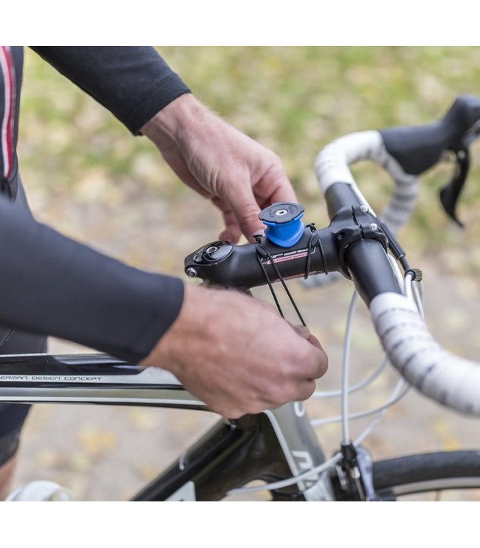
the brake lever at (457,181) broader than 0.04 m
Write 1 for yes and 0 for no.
0
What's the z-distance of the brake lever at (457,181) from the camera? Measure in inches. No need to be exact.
50 in.
